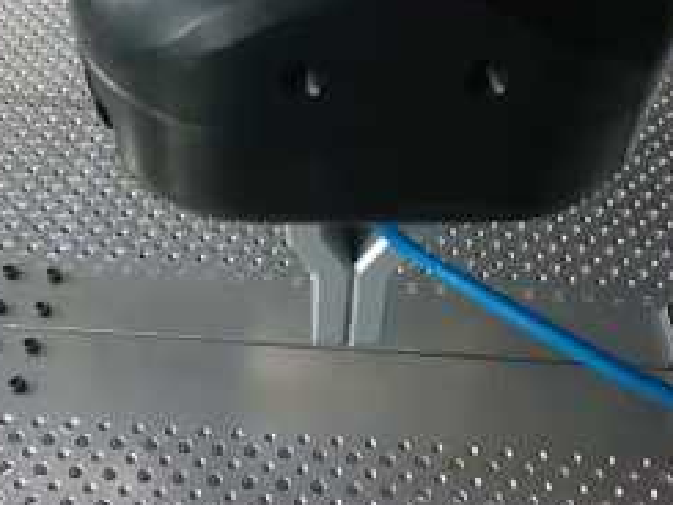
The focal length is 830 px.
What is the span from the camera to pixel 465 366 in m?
0.54

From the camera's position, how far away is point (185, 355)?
1.733 ft

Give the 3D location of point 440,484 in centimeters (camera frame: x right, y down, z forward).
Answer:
(6.0, 13.4, 48.0)

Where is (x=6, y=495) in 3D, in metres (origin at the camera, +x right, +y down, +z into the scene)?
(-0.185, 0.137, 0.456)

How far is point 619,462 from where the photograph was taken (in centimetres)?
49.9

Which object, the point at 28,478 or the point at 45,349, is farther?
the point at 45,349

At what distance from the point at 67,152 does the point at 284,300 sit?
227mm

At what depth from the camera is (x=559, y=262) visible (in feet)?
1.99

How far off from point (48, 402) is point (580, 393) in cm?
33.0

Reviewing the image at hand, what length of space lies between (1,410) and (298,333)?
0.625 feet

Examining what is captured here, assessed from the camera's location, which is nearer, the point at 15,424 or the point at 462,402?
the point at 15,424

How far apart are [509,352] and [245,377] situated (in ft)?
0.56

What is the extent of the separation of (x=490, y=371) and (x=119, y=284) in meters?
0.25

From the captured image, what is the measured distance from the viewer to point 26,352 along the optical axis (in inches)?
20.53

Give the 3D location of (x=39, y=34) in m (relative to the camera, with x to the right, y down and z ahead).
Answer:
(-0.270, -0.199, 0.757)

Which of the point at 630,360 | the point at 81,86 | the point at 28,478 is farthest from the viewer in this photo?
the point at 81,86

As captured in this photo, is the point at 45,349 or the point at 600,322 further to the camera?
the point at 600,322

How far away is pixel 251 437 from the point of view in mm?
492

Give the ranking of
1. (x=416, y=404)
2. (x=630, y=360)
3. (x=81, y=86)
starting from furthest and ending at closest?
(x=81, y=86) → (x=630, y=360) → (x=416, y=404)

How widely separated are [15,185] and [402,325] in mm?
311

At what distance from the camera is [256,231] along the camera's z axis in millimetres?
607

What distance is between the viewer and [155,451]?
0.48 m

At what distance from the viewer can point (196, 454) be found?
18.99 inches
